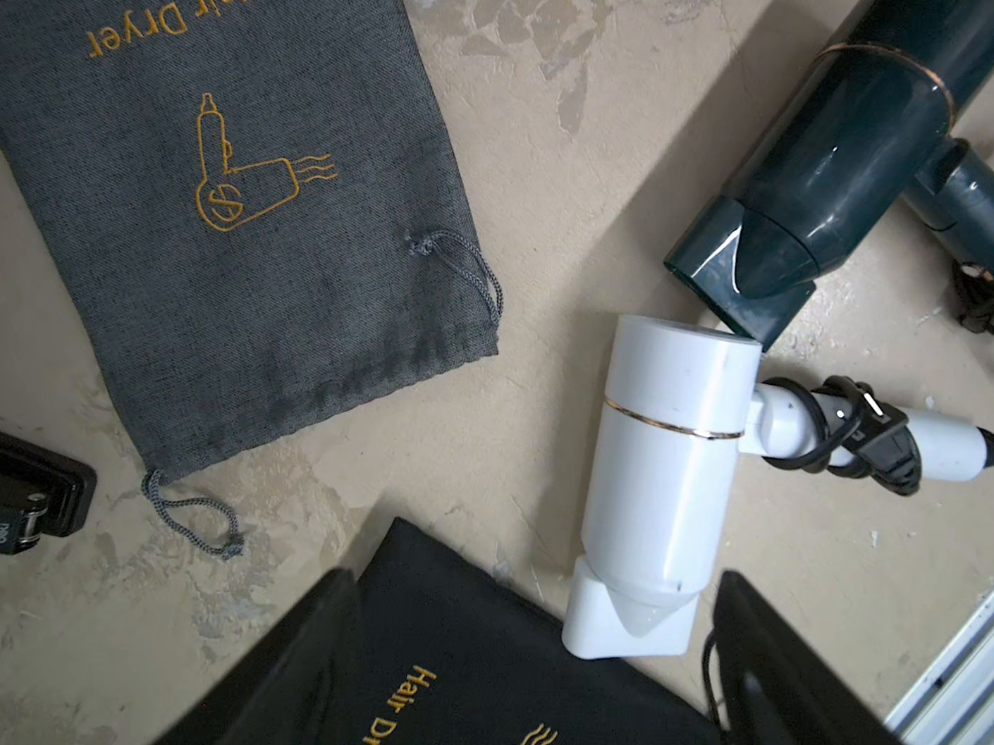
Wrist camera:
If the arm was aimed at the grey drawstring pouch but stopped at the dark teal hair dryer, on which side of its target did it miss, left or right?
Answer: right
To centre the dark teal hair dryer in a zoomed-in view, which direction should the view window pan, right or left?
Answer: right
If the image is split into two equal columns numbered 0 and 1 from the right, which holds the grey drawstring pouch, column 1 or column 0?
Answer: column 1
